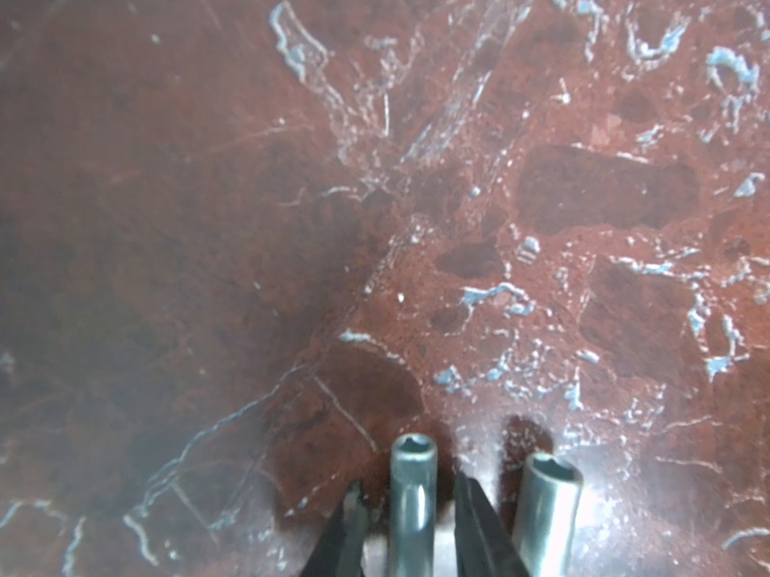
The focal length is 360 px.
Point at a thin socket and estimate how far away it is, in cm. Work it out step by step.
Position in the image: (414, 450)
Edge pixels: (389, 522), (434, 523)
Size in pixels = √((434 - 389)² + (523 - 522)²) = 45 px
Real size ≈ 1.1 cm
Distance from the camera = focal length · real size / size in pixels = 360 · 1.1 / 45 = 8.8 cm
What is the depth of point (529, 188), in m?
0.096
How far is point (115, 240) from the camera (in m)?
0.086
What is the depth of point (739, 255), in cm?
10.5
